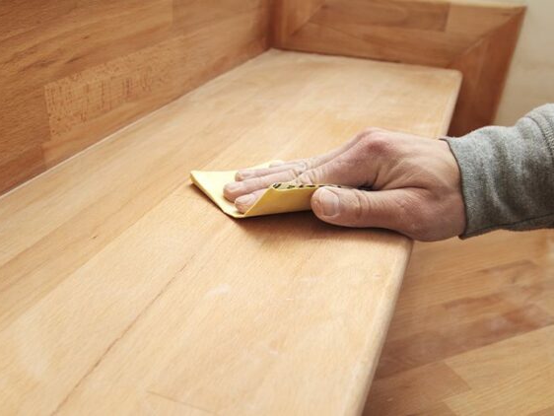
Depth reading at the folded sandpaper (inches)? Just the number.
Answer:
18.8
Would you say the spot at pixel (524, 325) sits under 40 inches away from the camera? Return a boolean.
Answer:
true
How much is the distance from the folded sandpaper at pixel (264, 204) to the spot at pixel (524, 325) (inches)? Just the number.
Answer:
12.8
